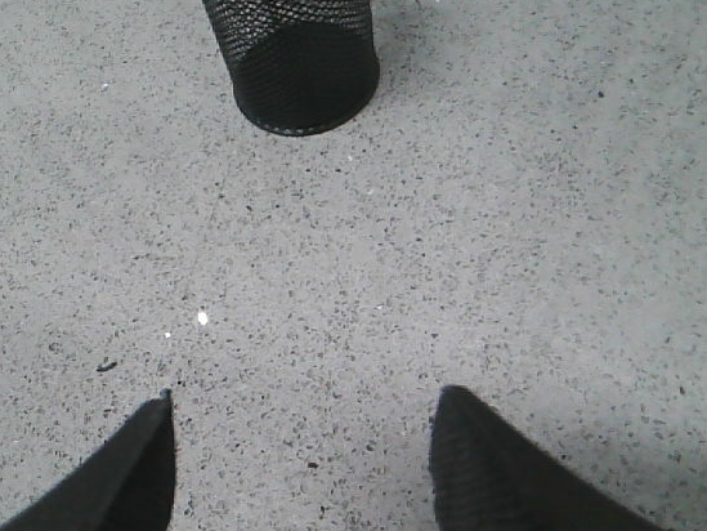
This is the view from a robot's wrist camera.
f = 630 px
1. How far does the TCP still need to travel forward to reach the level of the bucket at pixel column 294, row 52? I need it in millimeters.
Estimated 214 millimeters.
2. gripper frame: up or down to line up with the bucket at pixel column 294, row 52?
The gripper should go up.
